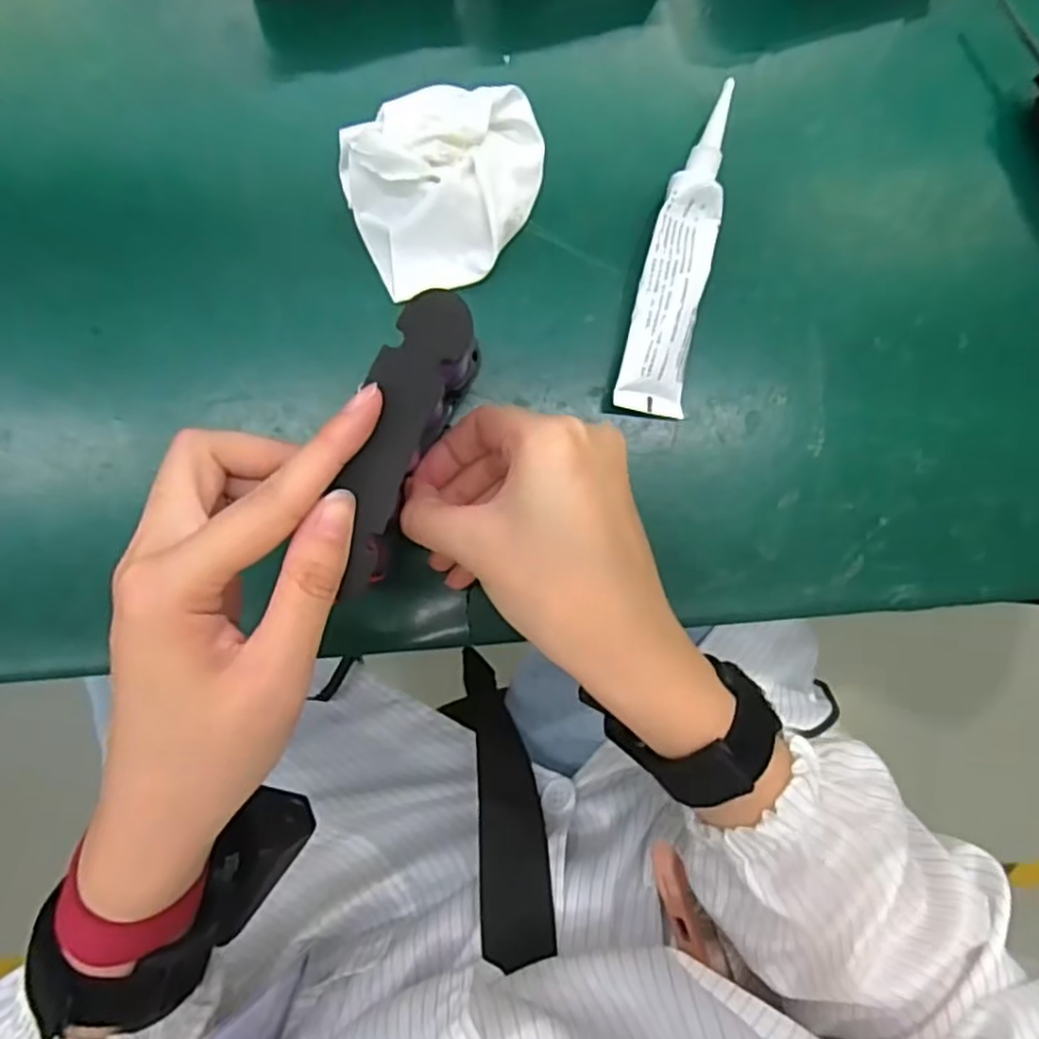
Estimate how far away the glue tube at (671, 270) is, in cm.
33.1
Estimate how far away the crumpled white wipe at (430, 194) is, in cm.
31.7
